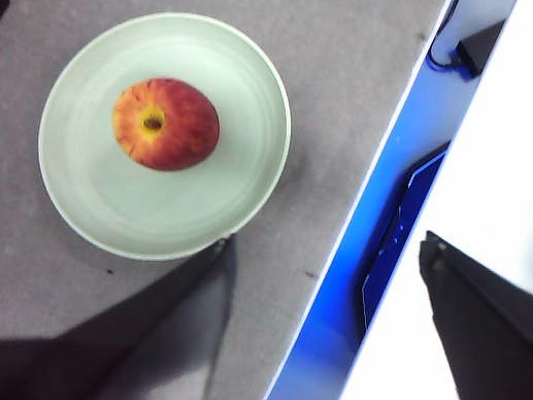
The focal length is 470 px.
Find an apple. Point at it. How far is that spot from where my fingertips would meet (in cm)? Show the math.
Where the fingertips would meet: at (329, 247), depth ≈ 13.3 cm
Apple: at (166, 125), depth ≈ 32.9 cm
Ahead = object depth − fingertip depth = 32.9 − 13.3 = 19.6 cm
Right of the fingertips ≈ -11.4 cm
Down from the fingertips ≈ -4.6 cm
Distance = √(ahead² + right² + down²) = √(19.6² + (-11.4)² + (-4.6)²) = 23.1 cm
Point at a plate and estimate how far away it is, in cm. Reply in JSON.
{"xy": [115, 203], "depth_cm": 37.8}
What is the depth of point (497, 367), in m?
0.09
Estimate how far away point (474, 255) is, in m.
0.36
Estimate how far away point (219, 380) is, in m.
0.35
